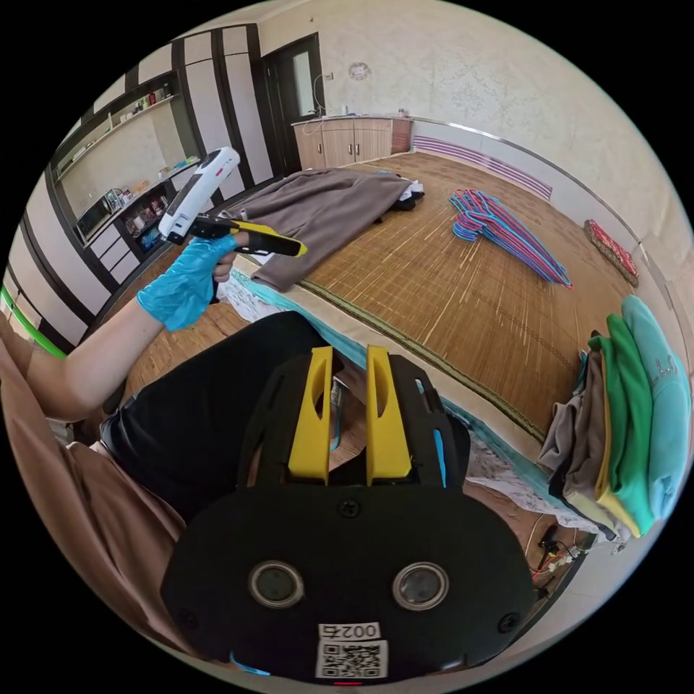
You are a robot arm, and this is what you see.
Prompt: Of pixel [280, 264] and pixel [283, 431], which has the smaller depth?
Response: Pixel [283, 431].

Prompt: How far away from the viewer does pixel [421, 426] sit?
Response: Roughly 7.2 cm.

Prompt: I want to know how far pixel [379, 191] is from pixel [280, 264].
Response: Roughly 45.9 cm.

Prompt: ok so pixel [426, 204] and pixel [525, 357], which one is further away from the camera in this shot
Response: Pixel [426, 204].

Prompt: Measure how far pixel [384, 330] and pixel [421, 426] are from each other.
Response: Roughly 28.2 cm.

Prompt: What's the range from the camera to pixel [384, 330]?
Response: Roughly 34.5 cm.

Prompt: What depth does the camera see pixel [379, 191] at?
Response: Roughly 56.4 cm.

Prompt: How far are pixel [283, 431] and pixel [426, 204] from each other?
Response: Roughly 87.7 cm.

